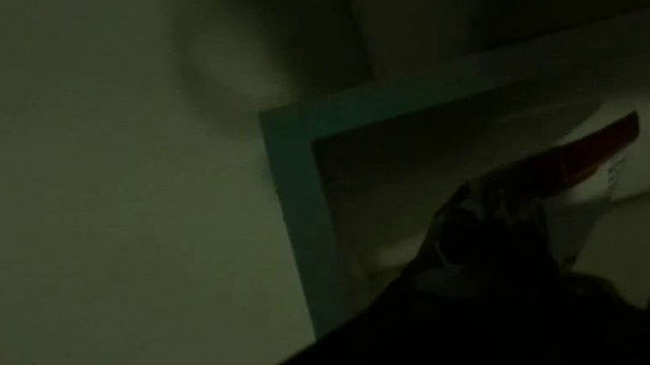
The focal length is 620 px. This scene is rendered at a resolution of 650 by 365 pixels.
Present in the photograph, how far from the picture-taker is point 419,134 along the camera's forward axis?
8.33 inches

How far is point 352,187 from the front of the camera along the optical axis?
245 millimetres

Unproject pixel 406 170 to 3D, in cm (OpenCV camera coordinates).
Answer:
(3.3, -0.5, 24.6)

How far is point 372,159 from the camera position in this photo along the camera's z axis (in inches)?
8.76

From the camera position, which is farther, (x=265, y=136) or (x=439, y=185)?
(x=439, y=185)

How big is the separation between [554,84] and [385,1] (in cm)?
7.7

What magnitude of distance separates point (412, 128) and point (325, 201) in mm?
41

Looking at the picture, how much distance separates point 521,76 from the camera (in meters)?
0.192

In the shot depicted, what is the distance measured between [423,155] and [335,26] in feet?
0.262

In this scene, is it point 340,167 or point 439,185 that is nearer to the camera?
point 340,167

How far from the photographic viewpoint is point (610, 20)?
7.73 inches

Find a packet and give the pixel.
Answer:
[597, 151]

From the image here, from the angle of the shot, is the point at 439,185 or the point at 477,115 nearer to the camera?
the point at 477,115

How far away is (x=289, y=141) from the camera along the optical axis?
189 mm

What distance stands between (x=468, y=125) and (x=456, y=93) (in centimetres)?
3.0

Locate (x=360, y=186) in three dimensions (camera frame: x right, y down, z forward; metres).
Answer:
(0.014, 0.002, 0.248)

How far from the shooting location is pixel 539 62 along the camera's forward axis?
7.60 inches

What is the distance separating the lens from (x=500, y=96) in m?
0.200
